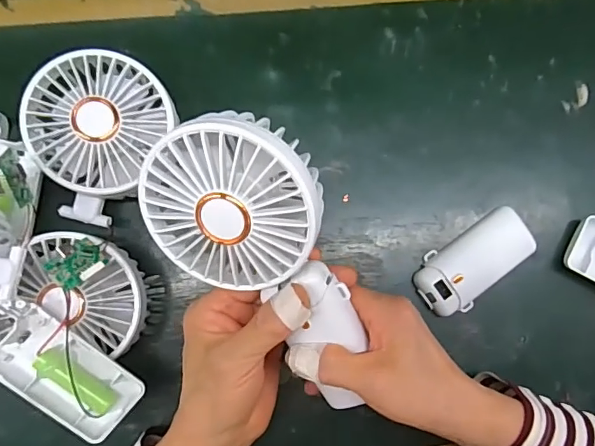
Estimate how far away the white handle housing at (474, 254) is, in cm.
36.5
